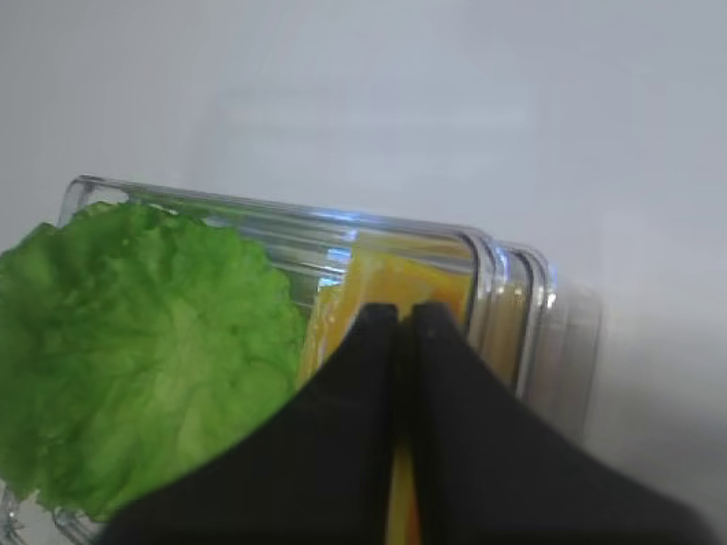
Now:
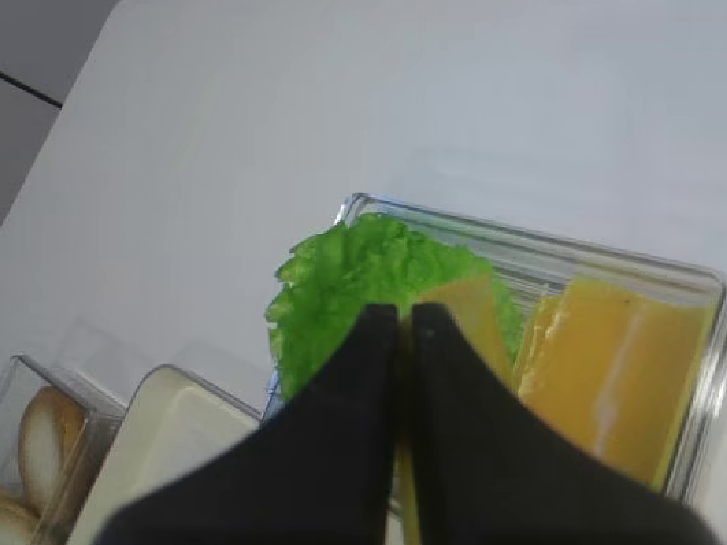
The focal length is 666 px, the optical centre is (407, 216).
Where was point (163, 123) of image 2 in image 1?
out of view
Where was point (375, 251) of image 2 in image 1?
[115, 254]
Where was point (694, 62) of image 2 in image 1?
out of view
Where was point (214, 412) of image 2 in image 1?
hidden
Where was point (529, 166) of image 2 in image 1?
[331, 95]
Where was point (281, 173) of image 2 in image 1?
[86, 156]
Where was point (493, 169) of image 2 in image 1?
[293, 107]
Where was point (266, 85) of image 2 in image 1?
[67, 50]
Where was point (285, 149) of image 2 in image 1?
[88, 126]
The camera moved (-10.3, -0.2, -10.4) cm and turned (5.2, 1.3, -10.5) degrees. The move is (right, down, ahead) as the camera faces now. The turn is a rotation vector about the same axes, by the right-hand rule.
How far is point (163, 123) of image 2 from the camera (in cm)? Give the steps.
Same point in image 1: out of view, so can't triangulate
Depth by eye ≈ 64.5 cm
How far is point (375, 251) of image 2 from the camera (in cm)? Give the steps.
Same point in image 1: (115, 254)
Lens distortion: small
Corrected for the turn = (115, 254) rotated by (-5.2, -1.3, 10.5) degrees = (87, 259)
Disparity in x = 87 − 375 = -288 px
Pixels from centre = 87 − 407 = -320 px
Depth = (focal length × move right − pixels from centre × move ahead) ÷ disparity = (666 × (-10.3) − (-320) × (-10.4)) ÷ (-288) = (-6859.8 − 3328) ÷ (-288) = -10187.8 ÷ (-288) = 35.4 cm
